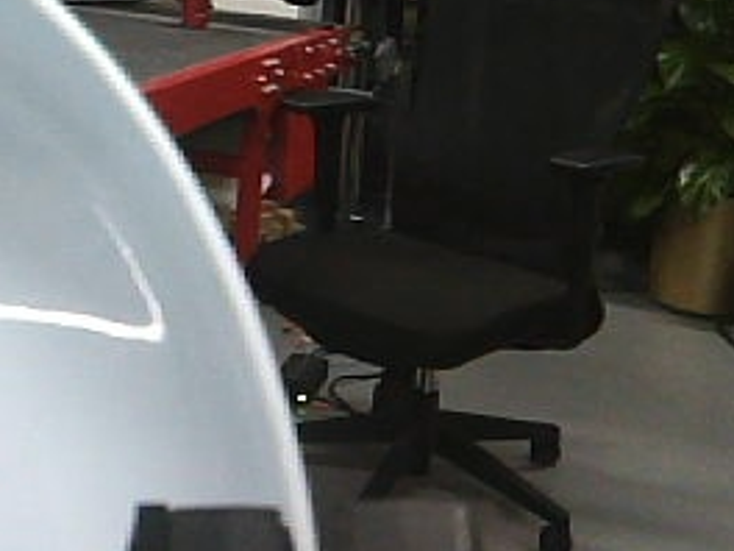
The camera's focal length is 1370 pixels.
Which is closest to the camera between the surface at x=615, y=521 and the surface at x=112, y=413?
the surface at x=112, y=413

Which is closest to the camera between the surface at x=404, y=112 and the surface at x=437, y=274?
the surface at x=437, y=274

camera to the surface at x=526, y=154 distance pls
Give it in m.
2.42 m

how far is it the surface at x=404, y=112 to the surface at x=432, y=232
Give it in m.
0.30 m

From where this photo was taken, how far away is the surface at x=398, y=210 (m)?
2.60 m

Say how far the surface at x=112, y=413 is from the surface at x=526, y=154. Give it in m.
2.30 m

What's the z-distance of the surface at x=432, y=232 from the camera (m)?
2.56 m

